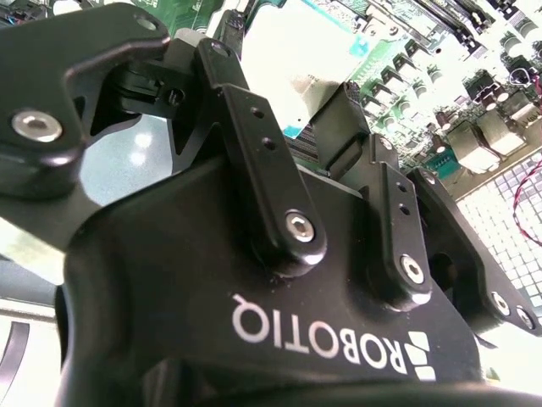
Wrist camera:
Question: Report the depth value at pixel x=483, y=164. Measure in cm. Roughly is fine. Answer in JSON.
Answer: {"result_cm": 24}

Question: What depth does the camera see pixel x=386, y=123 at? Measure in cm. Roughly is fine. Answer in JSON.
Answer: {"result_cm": 25}

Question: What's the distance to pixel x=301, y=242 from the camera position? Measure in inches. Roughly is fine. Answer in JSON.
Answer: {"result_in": 3}

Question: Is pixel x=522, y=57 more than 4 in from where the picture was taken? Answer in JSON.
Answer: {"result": true}

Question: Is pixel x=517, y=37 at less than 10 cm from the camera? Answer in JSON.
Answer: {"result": false}

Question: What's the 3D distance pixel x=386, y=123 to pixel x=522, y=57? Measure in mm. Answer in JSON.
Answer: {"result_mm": 88}

